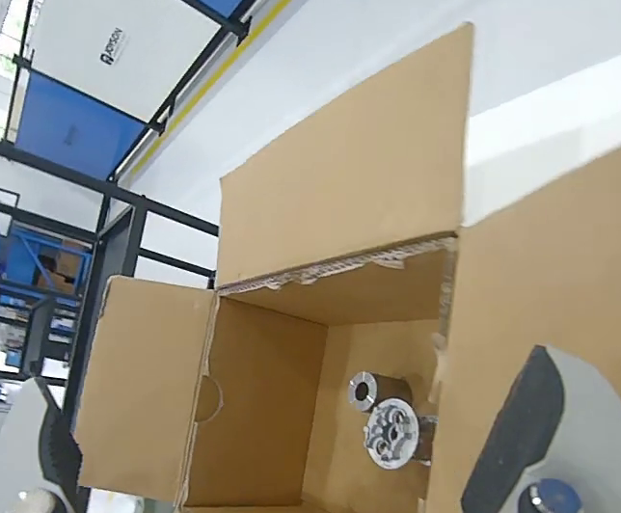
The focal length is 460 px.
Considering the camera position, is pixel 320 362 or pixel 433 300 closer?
pixel 433 300

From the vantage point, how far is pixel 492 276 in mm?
223

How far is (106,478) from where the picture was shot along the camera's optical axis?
1.450ft

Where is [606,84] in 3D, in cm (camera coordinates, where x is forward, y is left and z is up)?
(38.8, -23.8, 13.8)

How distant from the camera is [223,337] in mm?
488

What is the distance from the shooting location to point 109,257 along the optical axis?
3.450 ft

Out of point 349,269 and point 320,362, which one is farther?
point 320,362

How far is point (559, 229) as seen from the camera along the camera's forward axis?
7.54 inches

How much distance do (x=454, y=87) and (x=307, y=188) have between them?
142 mm

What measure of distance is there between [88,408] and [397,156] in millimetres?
396

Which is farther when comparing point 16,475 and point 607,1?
point 607,1

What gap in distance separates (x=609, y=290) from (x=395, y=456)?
10.00 inches

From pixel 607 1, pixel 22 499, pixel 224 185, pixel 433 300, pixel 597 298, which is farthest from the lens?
pixel 607 1

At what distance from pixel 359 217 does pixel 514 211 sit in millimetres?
119

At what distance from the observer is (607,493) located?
0.230 ft

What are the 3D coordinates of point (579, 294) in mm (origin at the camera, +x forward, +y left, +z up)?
(174, -101, -15)

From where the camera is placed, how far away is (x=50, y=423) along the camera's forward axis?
9.2 cm

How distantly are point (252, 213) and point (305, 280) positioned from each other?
0.099 m

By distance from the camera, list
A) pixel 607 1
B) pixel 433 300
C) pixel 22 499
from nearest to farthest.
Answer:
pixel 22 499 < pixel 433 300 < pixel 607 1

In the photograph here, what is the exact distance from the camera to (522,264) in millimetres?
207

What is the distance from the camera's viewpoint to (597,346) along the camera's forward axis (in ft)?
0.528

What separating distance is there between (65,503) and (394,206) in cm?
24.9

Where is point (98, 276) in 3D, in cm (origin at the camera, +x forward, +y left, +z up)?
(111.0, 50.8, -5.1)
